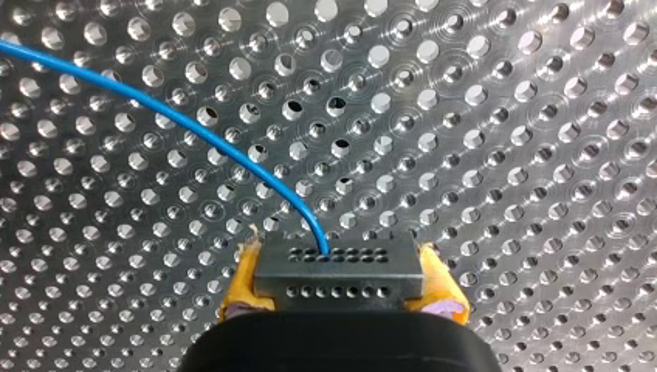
Operator: Which is farther away in this picture, the surface at (194, 163) or the connector near (338, 272)?
Robot: The surface at (194, 163).
Operator: Is the camera more than 10 centimetres away from the surface at (126, 30)?
Robot: Yes.
Operator: From the camera, how far is the surface at (307, 344), in centimetres? A rough figure will do.
Robot: 8 centimetres.
Operator: Hey, which is nearer the camera, the surface at (126, 56) or the surface at (464, 318)?
Robot: The surface at (464, 318).
Operator: What's the camera's distance to the surface at (202, 347), in centimetres? A rough figure will do.
Robot: 8 centimetres.
Operator: What distance is the surface at (254, 19) from the camera at, in centimetres? A rough figure will do.
Robot: 19 centimetres.
Operator: Between the connector near (338, 272) and the surface at (194, 163), what's the distance, in centimetres? A rough figure will do.
Robot: 14 centimetres.
